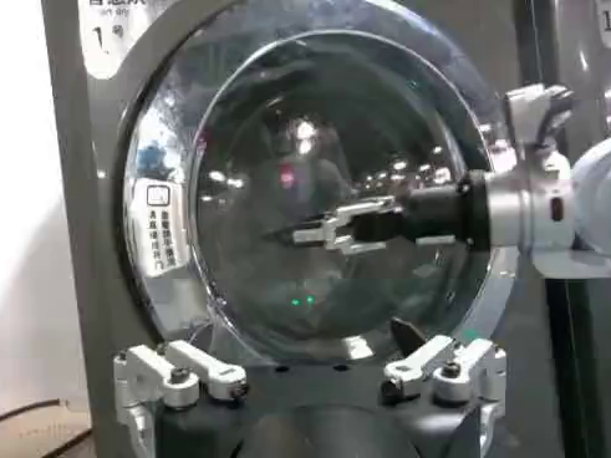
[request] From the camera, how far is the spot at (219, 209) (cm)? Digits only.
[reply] 55.3
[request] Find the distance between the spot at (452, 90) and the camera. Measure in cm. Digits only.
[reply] 58.2
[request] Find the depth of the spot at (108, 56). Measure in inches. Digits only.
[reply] 18.0
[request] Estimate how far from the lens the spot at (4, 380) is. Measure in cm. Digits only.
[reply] 108.1
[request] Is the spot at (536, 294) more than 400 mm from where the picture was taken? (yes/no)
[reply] yes
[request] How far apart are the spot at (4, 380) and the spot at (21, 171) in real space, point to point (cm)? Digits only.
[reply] 58.2
